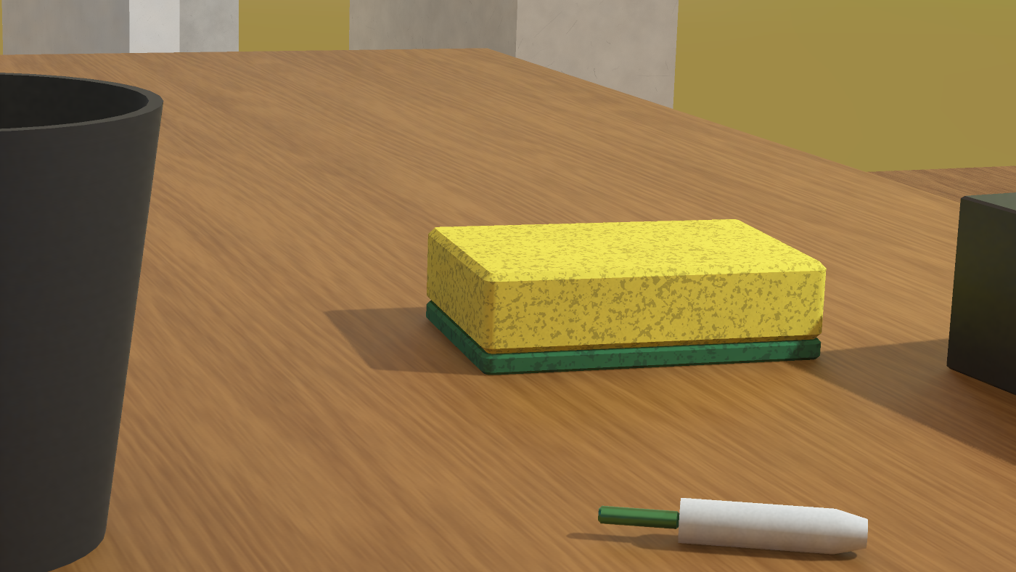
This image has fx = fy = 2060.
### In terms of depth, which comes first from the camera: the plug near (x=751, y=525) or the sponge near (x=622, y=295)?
plug

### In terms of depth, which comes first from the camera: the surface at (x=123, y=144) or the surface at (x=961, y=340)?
surface at (x=123, y=144)

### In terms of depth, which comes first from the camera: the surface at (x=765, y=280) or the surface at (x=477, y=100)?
surface at (x=765, y=280)

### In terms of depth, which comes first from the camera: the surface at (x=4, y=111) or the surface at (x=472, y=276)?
surface at (x=4, y=111)

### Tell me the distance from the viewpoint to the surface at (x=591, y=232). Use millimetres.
639

